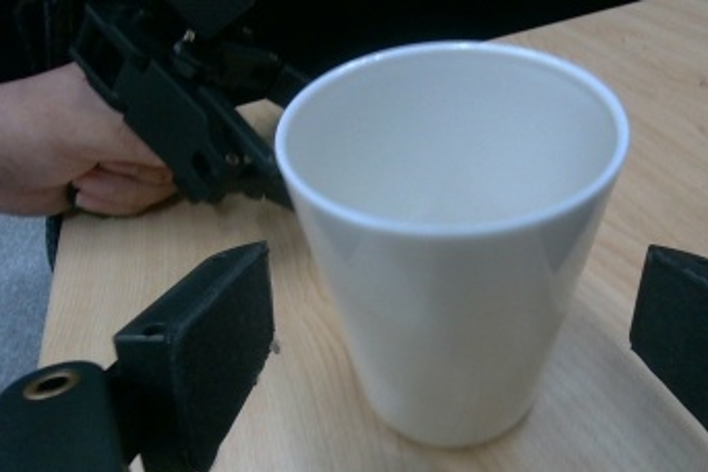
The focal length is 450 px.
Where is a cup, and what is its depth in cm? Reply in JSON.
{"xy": [452, 139], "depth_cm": 13.3}
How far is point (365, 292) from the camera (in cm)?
9.1
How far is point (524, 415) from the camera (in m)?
0.151
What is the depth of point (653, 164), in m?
0.243
